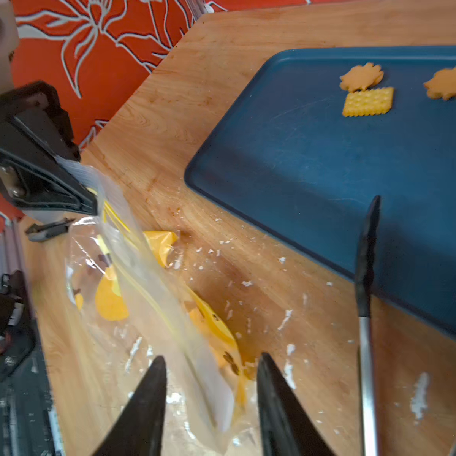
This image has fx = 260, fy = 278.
To find the orange flower cookie seen at (455, 81) in a copy of this photo flipped top-to-bottom, should you look on the right or left?
right
If the orange flower cookie seen at (455, 81) stays put and the yellow rectangular cookie seen at (366, 102) is nudged so they touch, which way is the yellow rectangular cookie seen at (366, 102) nudged, right or left, as the camera sees it?
right
